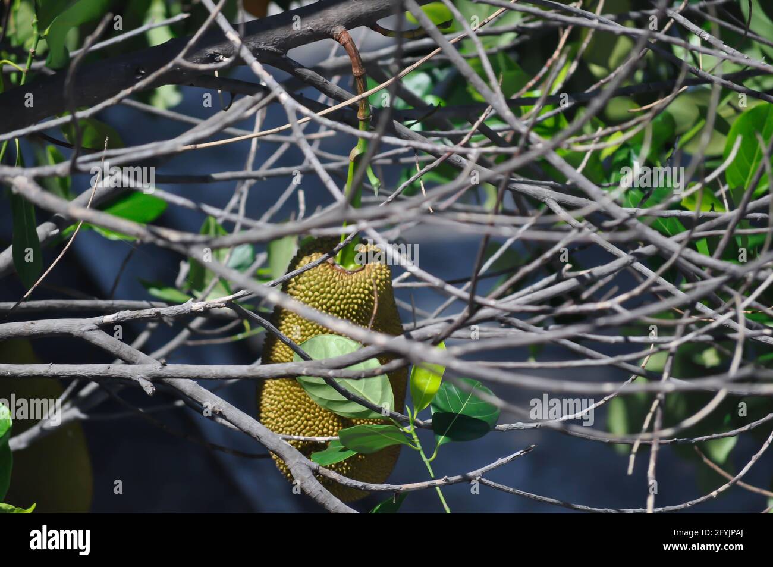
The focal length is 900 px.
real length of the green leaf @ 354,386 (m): 0.14
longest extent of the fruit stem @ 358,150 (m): 0.31
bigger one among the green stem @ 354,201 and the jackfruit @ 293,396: jackfruit
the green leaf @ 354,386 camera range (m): 1.16
